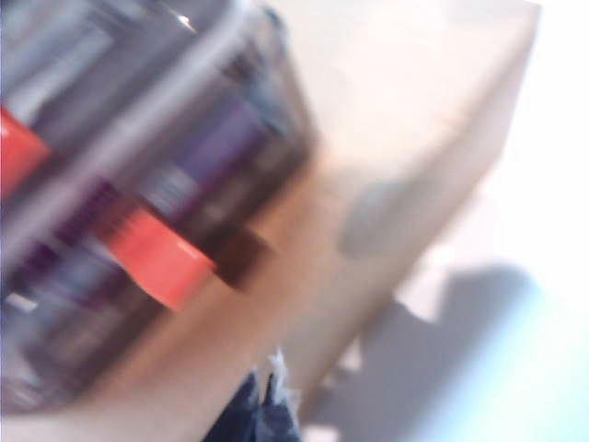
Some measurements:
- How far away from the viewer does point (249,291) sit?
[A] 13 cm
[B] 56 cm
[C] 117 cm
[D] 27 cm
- A
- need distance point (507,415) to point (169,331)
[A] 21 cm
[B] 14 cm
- B
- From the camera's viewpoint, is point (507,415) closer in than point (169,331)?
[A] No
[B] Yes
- A
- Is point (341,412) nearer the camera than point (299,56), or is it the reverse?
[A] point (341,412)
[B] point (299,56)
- B
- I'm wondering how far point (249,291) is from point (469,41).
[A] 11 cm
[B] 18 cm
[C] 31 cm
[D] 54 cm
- A
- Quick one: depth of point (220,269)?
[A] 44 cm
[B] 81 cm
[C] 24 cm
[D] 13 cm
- D
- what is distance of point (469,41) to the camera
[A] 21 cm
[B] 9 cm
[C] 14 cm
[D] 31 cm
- C
